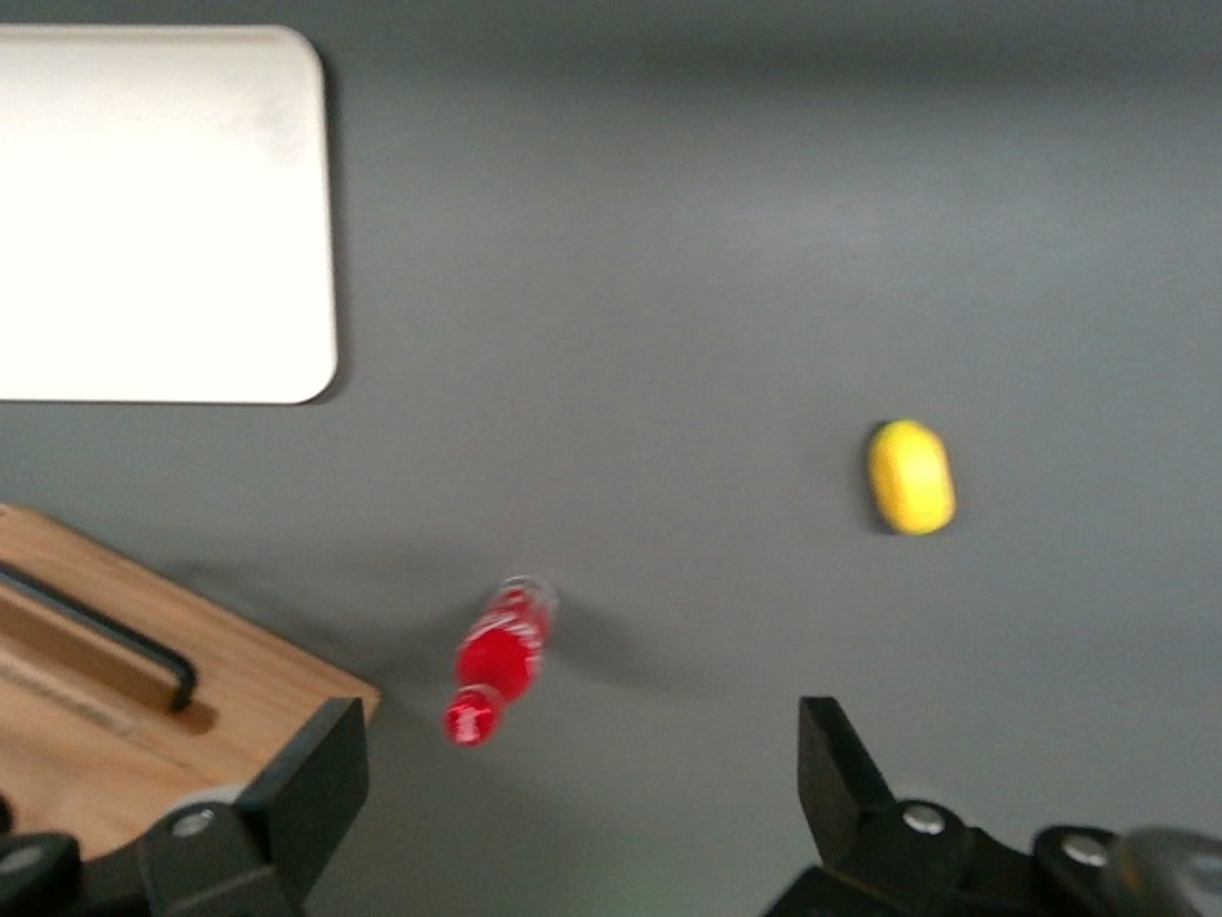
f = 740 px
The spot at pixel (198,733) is 141mm above the tabletop.
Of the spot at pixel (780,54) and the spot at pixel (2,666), the spot at pixel (780,54) is lower.
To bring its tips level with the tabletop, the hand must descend 420mm.
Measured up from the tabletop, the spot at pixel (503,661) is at 128mm.
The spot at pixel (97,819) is 224mm above the tabletop.
